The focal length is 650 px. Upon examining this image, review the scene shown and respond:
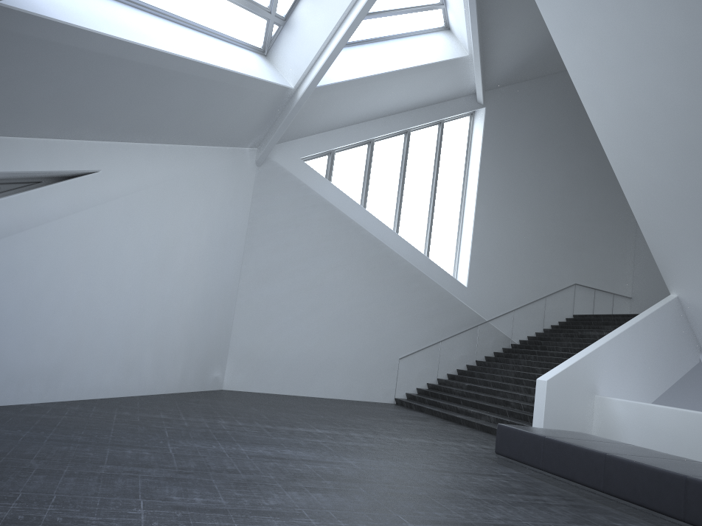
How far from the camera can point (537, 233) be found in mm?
22252

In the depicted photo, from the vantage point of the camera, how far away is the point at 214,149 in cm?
1417

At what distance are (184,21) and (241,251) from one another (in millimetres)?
6038

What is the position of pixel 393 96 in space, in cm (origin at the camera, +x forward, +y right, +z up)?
(1786, 116, 457)

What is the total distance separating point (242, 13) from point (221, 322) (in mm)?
6816

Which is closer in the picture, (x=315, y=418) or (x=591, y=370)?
(x=315, y=418)

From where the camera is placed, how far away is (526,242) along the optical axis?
21.9 meters

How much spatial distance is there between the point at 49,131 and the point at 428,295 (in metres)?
12.4

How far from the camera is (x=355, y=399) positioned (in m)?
17.8

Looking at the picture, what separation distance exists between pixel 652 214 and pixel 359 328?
7.81 m

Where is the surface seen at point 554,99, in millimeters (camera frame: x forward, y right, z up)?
(22993, 7125, 5756)

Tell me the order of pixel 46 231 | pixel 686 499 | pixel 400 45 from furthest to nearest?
pixel 400 45, pixel 46 231, pixel 686 499

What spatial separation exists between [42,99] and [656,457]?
8937 millimetres

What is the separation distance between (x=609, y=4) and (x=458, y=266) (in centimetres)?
1081

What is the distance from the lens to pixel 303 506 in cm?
554

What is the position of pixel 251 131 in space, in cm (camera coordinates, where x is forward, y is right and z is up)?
(1502, -231, 304)

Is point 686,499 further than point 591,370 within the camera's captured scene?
No

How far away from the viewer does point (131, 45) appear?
355 inches

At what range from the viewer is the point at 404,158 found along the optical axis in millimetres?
19729

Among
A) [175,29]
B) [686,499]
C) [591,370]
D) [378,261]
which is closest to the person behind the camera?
[686,499]

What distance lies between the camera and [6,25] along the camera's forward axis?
23.2 ft

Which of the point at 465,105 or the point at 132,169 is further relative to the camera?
the point at 465,105

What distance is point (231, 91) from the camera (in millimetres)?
12516
